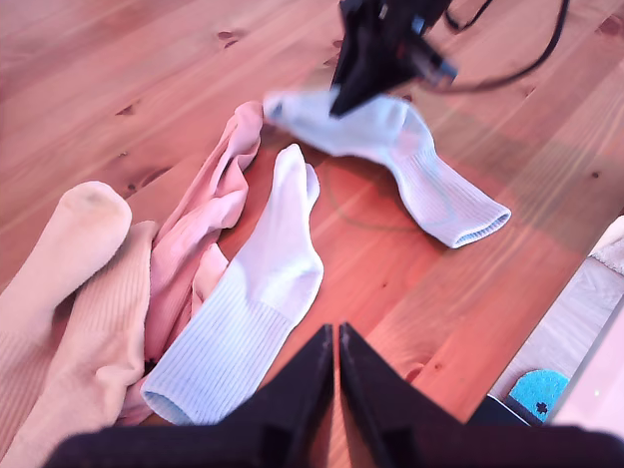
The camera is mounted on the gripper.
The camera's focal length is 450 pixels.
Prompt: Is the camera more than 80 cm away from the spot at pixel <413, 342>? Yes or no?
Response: No

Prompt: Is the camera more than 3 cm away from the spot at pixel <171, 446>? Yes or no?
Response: Yes

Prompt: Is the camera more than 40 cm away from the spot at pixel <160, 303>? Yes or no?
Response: No

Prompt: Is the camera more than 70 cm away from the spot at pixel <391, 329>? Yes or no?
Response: No

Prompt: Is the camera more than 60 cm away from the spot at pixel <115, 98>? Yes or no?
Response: No

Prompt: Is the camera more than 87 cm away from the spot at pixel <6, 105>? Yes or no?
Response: No

